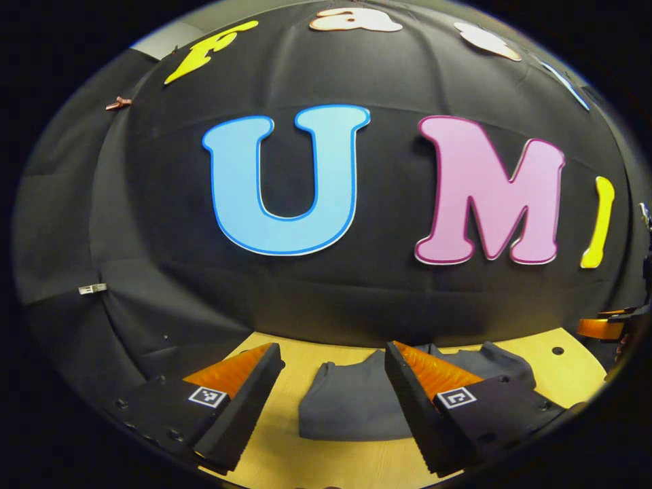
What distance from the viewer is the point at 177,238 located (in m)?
0.476

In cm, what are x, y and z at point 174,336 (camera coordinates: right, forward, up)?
(-49.3, 51.7, -33.0)

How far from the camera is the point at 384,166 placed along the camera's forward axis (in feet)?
1.118

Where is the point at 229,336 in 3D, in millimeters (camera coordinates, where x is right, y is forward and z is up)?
(-310, 587, -329)

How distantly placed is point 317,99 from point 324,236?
11.95 inches

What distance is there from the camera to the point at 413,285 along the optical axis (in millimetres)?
397

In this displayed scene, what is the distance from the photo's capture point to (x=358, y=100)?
1.023 feet

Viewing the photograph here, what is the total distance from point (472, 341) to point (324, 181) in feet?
1.902

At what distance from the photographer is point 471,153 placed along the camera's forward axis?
0.287 metres

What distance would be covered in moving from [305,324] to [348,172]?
1.345ft

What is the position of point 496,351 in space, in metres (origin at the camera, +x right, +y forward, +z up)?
(0.444, 0.371, -0.317)

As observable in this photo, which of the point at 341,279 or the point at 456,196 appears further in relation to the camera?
the point at 341,279

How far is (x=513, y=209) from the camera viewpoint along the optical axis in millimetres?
290

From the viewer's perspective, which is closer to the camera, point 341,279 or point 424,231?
point 424,231

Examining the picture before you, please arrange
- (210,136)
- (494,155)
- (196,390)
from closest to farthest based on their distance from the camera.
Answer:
1. (196,390)
2. (494,155)
3. (210,136)

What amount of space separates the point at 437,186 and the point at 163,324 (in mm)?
828

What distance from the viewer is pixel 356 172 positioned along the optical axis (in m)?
0.354

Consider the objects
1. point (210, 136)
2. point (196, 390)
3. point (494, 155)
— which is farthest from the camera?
point (210, 136)

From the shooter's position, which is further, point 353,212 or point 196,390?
point 353,212

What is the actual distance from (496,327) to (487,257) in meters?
0.257

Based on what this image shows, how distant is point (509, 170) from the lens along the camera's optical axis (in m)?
0.274

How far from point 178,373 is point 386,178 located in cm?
89.6

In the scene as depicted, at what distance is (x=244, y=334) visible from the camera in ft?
1.958
